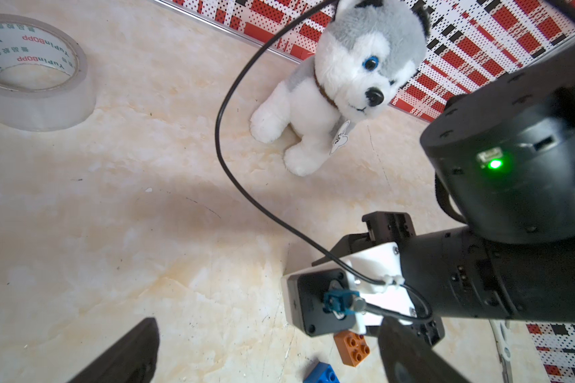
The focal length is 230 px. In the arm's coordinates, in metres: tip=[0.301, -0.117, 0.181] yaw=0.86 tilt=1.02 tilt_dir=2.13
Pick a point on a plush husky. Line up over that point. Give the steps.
Plush husky: pixel (342, 81)
Going straight down, the gripper lands at: (193, 328)
Error right in the image ≈ 0.099 m
Error up in the image ≈ 0.225 m
Image right, in the arm's axes = (cos(yaw), sin(yaw)) = (cos(0.86), sin(0.86)) = (0.652, 0.758)
Image up, in the arm's axes = (-sin(yaw), cos(yaw)) = (-0.758, 0.652)
Move = error right × image right + error up × image up = 0.099 × (0.652, 0.758) + 0.225 × (-0.758, 0.652) = (-0.106, 0.222) m
Goal = tip + move = (0.301, -0.117) + (-0.106, 0.222) = (0.195, 0.105) m
Distance to move = √((-0.106)² + 0.222²) = 0.246 m
Lined up before moving (within 0.02 m)? 0.246 ≥ 0.02, so no
